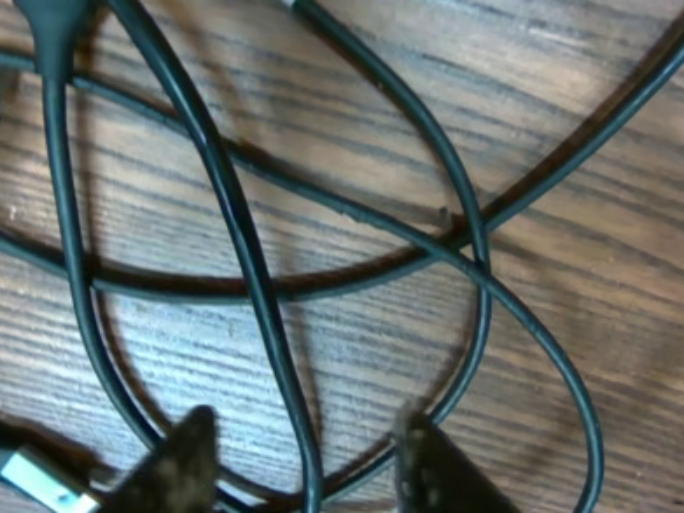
closer to camera (pixel (53, 9) vs pixel (308, 142)):
pixel (53, 9)
distance between pixel (380, 440) and pixel (259, 207):
0.071 meters
camera-to-pixel (259, 207) distance:
0.126 meters
viewer distance to pixel (380, 440):
0.152 meters
sensor-to-pixel (6, 401) distance:
0.142 meters
distance camera to pixel (452, 295):
0.137 meters
